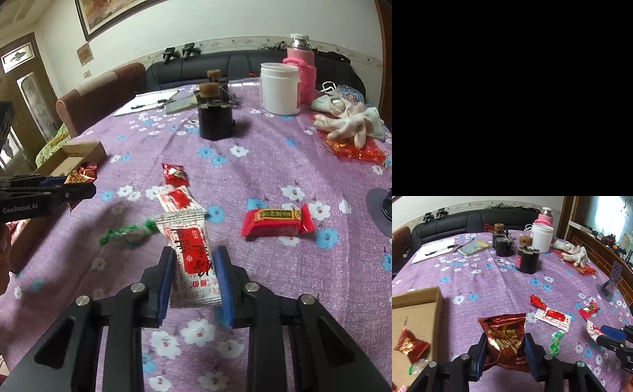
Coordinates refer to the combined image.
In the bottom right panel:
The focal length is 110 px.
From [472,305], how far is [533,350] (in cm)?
15.7

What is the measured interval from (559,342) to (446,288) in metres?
0.26

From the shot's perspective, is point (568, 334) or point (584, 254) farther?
point (584, 254)

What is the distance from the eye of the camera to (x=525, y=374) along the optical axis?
130 millimetres

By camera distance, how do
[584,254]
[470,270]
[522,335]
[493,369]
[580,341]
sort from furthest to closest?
1. [584,254]
2. [470,270]
3. [580,341]
4. [493,369]
5. [522,335]

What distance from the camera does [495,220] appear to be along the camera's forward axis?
1.13 meters

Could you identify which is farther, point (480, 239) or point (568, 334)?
point (480, 239)

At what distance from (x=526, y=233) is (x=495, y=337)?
402 millimetres

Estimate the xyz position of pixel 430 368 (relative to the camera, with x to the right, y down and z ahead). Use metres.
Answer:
(-0.057, 0.050, 0.048)

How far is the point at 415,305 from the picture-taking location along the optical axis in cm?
18.2

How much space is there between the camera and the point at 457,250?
369 millimetres

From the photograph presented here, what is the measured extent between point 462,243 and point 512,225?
105.7 centimetres

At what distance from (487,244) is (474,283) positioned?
0.23m

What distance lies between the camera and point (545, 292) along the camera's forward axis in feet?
0.83

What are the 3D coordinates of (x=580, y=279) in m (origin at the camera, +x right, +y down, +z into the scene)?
(0.201, -0.048, 0.285)

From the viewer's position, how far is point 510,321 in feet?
0.38

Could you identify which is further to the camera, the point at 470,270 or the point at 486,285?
the point at 470,270

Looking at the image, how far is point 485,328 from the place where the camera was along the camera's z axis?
0.342 ft

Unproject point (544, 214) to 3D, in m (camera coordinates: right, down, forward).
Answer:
(0.145, -0.352, 0.382)

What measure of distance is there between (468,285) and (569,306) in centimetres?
23.4

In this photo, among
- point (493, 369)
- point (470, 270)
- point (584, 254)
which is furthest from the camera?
point (584, 254)

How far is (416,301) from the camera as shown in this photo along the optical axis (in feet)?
0.58

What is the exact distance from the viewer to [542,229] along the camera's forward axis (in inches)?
13.30
